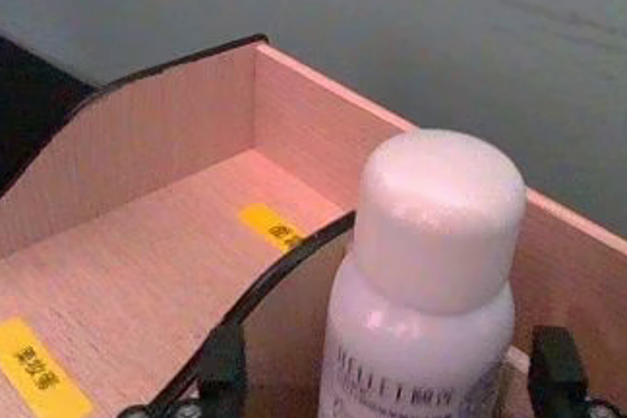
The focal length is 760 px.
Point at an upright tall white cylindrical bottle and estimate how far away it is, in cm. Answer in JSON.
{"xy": [418, 314], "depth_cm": 16.2}
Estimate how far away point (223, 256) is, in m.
0.292
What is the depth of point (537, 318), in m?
0.262
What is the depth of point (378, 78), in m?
0.394
